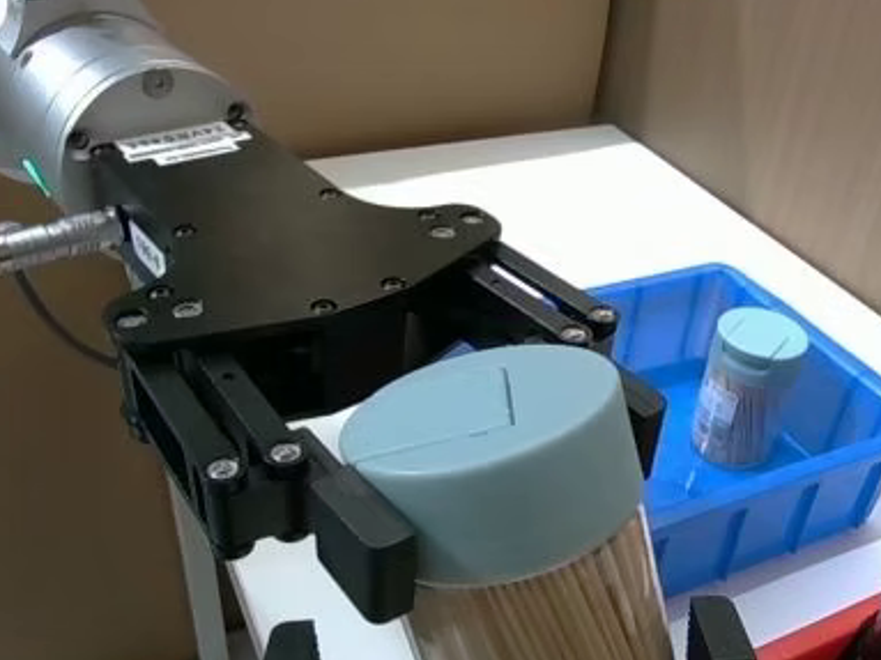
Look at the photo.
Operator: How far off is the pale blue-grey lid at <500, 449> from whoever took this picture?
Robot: 13.4 cm
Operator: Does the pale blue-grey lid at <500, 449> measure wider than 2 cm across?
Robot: Yes
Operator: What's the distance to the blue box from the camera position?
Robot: 42.3 cm
